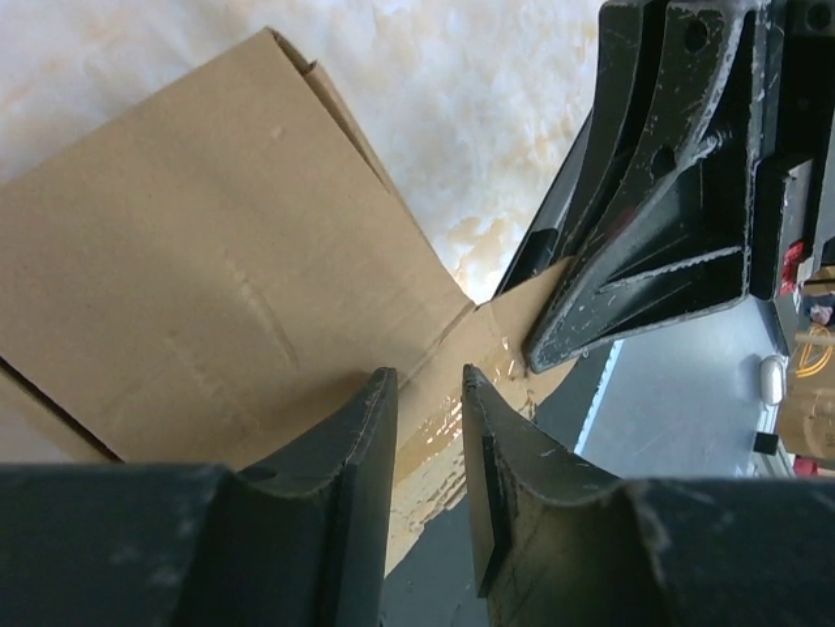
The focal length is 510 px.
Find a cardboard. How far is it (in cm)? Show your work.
Pixel: (215, 261)
Edge pixels: (115, 452), (367, 145)
Span in pixels = sqrt((367 - 115)^2 + (452 - 145)^2) = 397 px
Actual span: about 10.6 cm
Distance = focal length * actual span / span in pixels = 510 * 10.6 / 397 = 13.6 cm
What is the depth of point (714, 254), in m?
0.168
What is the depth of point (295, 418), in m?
0.142
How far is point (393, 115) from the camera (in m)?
0.257
